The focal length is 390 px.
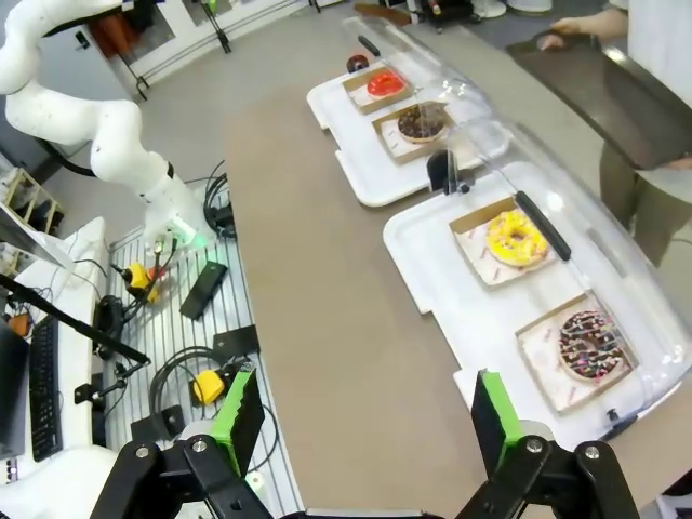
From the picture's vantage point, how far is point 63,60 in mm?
2735

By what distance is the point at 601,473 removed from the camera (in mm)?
72

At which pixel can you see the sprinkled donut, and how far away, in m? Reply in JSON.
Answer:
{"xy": [587, 344], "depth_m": 0.437}

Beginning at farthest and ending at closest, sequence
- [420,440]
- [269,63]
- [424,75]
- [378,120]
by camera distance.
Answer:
[269,63] → [378,120] → [424,75] → [420,440]

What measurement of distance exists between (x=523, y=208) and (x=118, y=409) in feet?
3.069

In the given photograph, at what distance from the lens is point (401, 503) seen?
0.436 m

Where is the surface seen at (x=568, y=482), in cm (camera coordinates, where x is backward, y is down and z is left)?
(-7.9, 5.5, -5.7)

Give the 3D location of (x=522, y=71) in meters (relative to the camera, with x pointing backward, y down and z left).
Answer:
(-2.117, -1.255, -1.121)

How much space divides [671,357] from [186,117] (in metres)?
3.364

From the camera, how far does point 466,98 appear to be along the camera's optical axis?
549mm

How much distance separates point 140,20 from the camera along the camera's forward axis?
3.032 meters

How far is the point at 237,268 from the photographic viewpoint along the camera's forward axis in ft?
2.998

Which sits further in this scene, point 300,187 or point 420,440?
point 300,187

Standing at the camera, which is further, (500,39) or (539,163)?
(500,39)

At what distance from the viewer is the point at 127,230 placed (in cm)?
242.9

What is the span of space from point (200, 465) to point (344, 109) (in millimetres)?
893

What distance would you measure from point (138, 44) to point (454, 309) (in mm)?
4298

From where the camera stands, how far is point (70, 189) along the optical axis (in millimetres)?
3163
